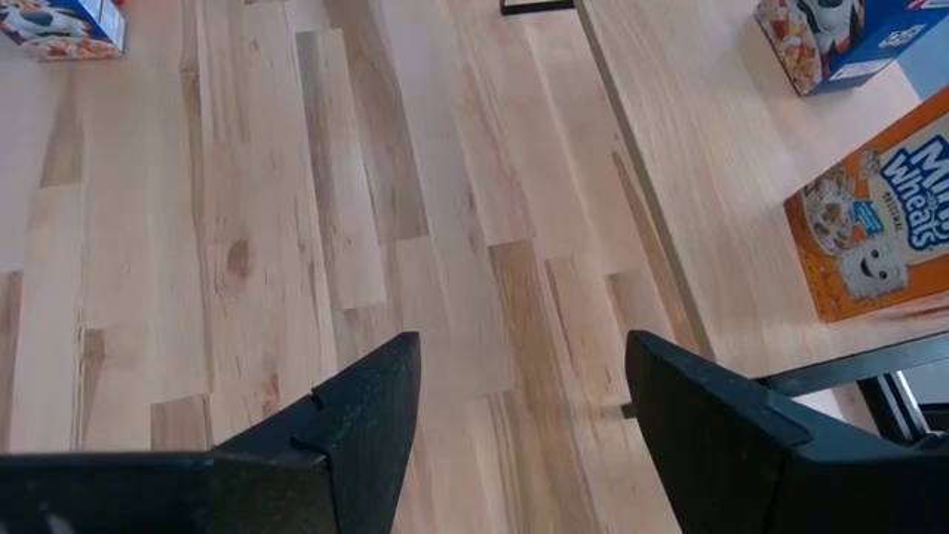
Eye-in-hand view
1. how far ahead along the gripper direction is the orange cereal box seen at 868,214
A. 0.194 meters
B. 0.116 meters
B
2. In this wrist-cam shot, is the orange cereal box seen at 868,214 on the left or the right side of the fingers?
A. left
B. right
B
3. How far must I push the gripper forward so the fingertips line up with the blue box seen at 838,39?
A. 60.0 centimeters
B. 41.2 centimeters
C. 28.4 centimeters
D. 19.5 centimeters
D
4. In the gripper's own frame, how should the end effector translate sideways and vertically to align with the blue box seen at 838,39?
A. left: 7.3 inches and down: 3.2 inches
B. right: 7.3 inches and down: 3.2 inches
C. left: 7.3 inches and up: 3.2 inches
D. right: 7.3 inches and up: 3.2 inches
D
